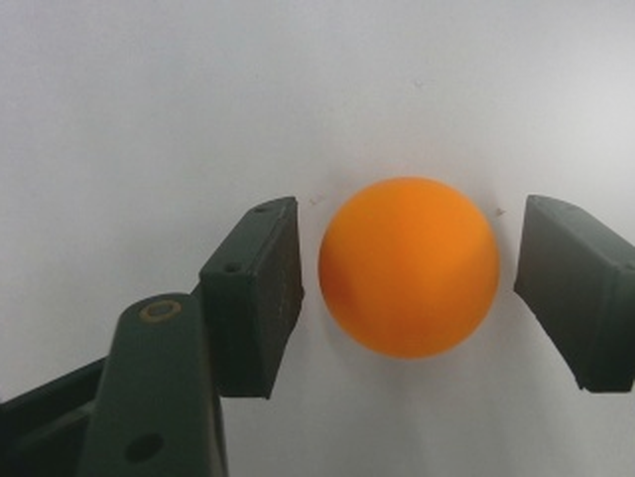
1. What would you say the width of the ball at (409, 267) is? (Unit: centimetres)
Something like 3.7 centimeters.
